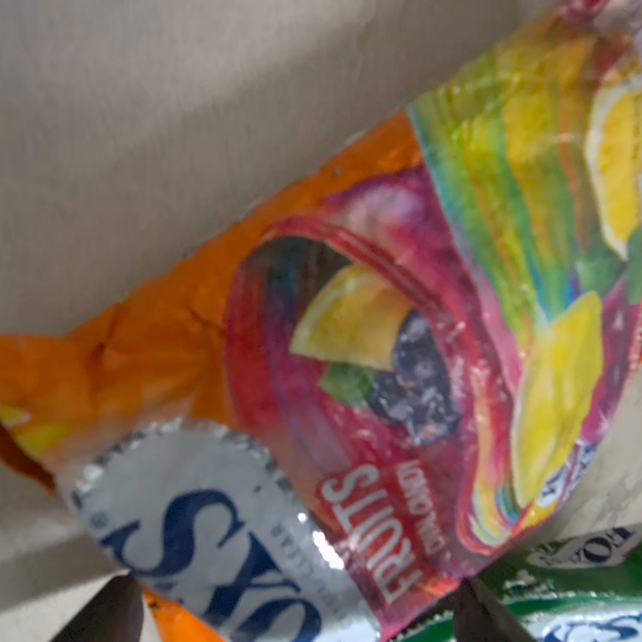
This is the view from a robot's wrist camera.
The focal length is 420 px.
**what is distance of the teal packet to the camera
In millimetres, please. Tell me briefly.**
Somewhere near 129mm.

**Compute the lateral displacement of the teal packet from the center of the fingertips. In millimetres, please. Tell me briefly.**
94mm to the right, more or less.

